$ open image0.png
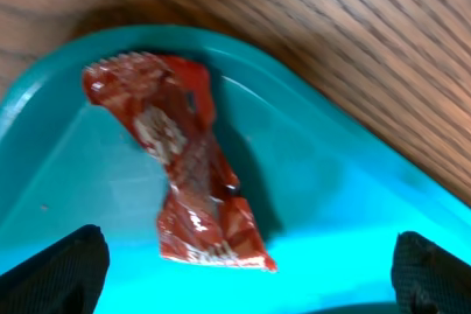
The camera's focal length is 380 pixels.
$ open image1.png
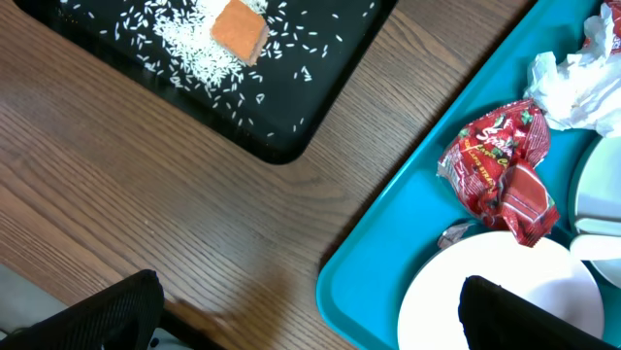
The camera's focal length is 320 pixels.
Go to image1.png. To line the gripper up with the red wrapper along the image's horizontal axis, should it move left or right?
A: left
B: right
B: right
